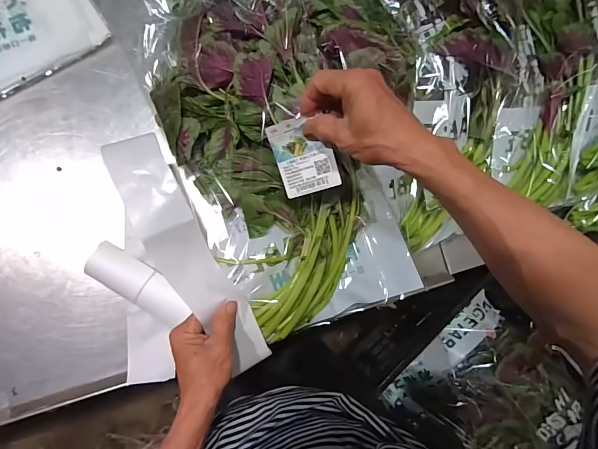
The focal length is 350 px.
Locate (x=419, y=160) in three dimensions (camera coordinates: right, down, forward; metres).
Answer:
(0.098, -0.052, 0.289)

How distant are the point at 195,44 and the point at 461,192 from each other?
36.5 cm

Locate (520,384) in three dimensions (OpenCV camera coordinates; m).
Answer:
(0.466, 0.337, 0.745)

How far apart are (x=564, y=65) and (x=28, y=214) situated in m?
0.757

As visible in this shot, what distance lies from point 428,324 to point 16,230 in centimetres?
73.4

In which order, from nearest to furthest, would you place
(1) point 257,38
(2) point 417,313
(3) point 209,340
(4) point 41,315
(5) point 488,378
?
(3) point 209,340, (1) point 257,38, (4) point 41,315, (5) point 488,378, (2) point 417,313

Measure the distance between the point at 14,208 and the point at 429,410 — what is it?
0.836 meters

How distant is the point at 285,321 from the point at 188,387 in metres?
0.132

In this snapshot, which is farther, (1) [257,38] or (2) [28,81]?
(2) [28,81]

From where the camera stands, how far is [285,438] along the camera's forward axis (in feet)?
1.204

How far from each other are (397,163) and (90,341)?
45.4cm

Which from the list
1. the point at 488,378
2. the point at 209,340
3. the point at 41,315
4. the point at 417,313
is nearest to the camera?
the point at 209,340

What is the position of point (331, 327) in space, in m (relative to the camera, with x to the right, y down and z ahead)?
(0.117, 0.372, 1.283)

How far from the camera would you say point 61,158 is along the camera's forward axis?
1.621ft

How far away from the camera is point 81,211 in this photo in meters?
0.492

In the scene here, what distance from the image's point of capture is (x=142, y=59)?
49.9 centimetres

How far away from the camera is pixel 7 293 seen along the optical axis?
0.469 meters

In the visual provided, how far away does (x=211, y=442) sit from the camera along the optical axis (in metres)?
0.388

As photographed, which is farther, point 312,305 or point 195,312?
point 312,305

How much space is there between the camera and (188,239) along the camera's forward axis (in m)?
0.403

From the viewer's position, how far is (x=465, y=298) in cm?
69.6

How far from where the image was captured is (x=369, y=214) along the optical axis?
45.3 centimetres

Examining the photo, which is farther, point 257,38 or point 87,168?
point 87,168
